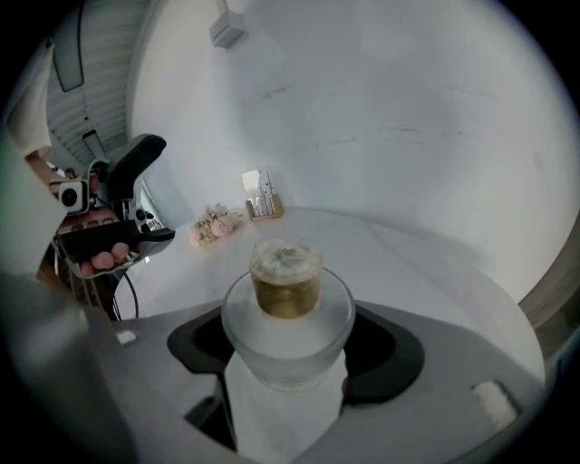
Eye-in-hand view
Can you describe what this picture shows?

A gripper is around a clear, rounded glass-like object with a gold-coloured piece at its top, over a white table with pale flowers and a small holder near a white wall, while a person at the left holds a dark device.

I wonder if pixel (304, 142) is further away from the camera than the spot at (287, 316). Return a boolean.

True

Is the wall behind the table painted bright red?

No, the wall is white.

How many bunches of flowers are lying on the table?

Just one

